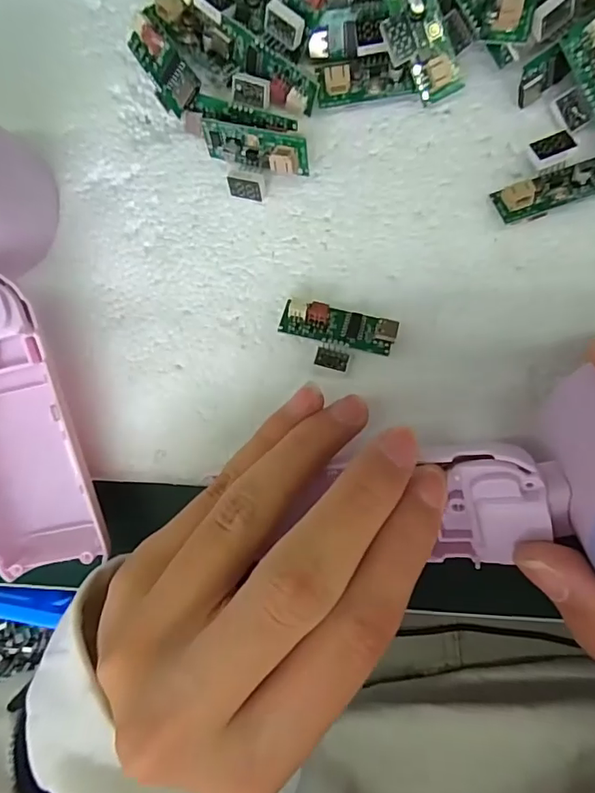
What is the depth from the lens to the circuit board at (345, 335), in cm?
17.1
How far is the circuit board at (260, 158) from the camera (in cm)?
16.9
